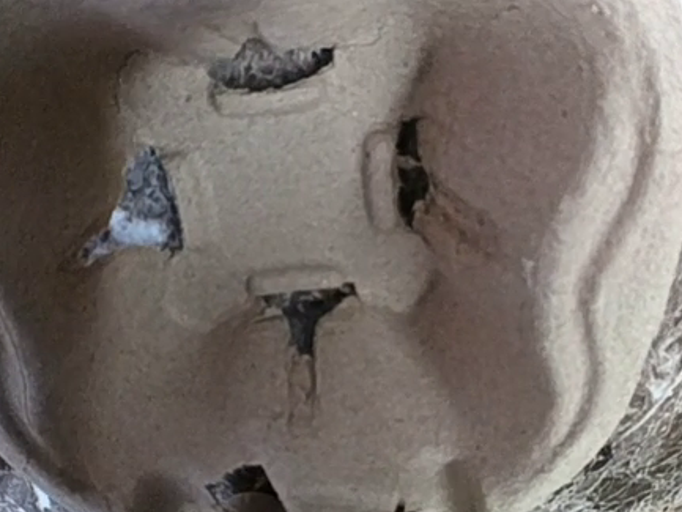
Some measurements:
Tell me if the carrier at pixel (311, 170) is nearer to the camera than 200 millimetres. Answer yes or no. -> Yes.
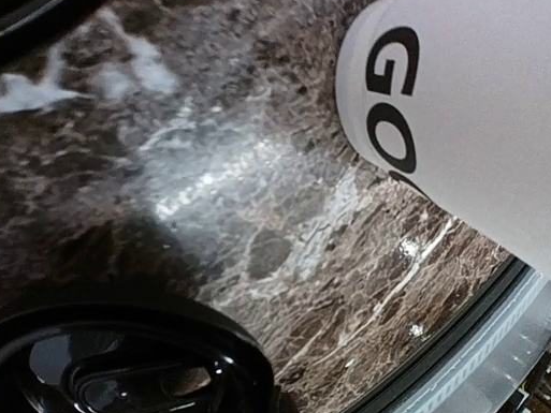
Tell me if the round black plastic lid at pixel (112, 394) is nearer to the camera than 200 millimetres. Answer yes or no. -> Yes.
